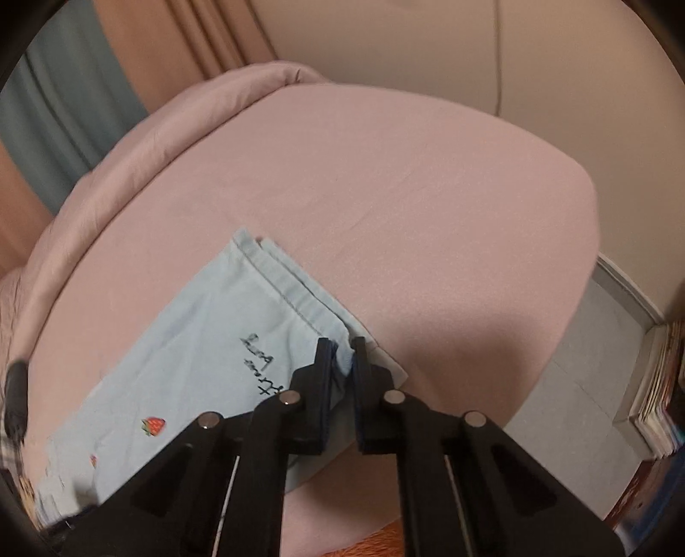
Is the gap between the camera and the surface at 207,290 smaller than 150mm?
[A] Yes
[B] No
B
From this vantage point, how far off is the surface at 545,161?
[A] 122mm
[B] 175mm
B
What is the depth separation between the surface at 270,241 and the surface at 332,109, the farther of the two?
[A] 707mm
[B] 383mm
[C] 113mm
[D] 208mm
C
